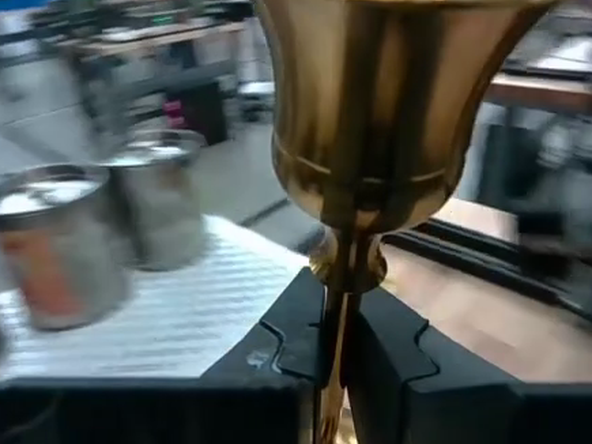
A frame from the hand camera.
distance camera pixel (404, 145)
Pixel (404, 145) appears at a camera distance of 0.065m.
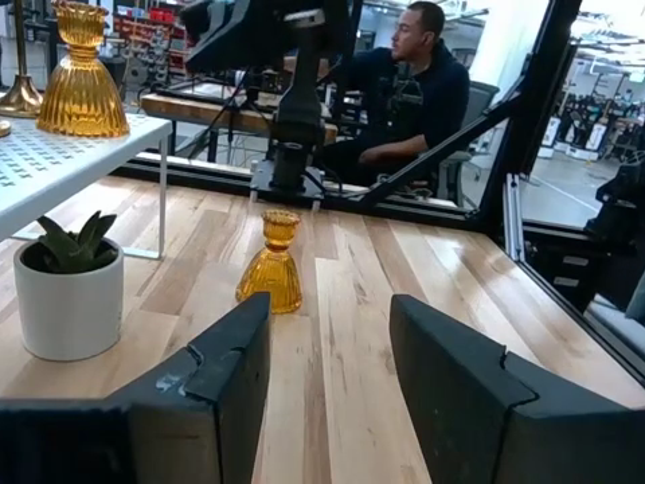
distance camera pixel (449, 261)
Pixel (449, 261) appears at a camera distance of 0.677m.
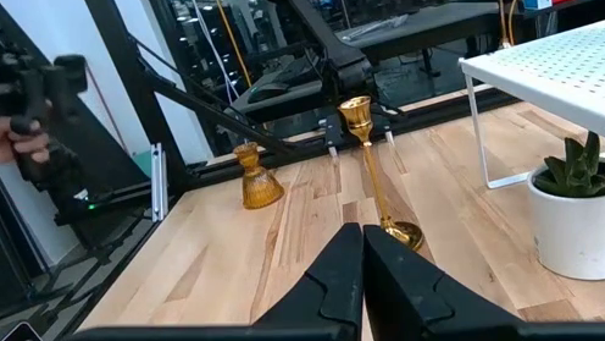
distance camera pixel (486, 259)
Pixel (486, 259) appears at a camera distance of 0.361m.
